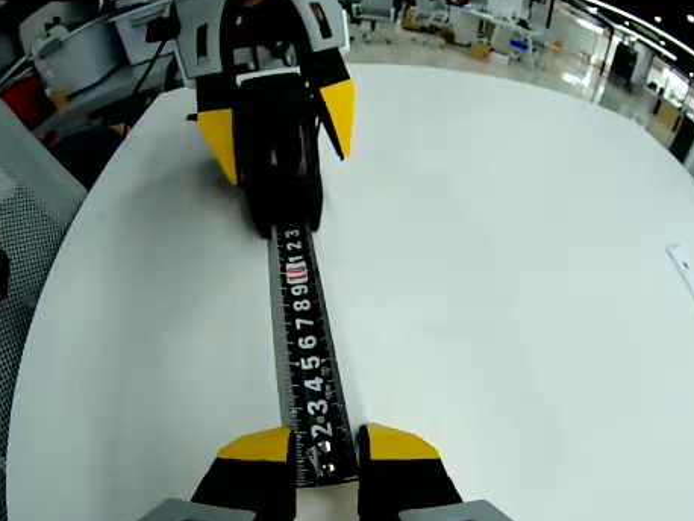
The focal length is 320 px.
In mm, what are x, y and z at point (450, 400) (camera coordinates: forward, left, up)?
(134, -49, -65)

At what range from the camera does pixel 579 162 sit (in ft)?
0.98

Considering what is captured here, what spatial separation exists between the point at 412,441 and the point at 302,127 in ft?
0.52

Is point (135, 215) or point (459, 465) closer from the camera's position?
point (459, 465)

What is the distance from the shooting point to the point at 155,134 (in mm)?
306

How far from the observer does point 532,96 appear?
1.469ft

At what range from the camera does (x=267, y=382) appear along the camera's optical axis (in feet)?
0.45

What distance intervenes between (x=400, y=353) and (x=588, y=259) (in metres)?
0.17

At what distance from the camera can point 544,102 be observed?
0.44 meters

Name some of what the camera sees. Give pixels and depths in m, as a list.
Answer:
- blade (302, 355): 0.137 m

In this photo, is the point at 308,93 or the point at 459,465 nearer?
the point at 459,465

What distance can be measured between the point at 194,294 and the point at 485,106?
16.00 inches

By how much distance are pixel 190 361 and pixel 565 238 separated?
267 mm

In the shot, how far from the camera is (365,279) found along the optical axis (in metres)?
0.18

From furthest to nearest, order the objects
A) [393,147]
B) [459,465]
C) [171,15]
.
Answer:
[393,147], [171,15], [459,465]

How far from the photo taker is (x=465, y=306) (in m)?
0.17

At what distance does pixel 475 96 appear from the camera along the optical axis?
39.0 cm

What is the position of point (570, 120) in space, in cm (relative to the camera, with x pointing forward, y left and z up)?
(40.1, -37.3, 23.3)
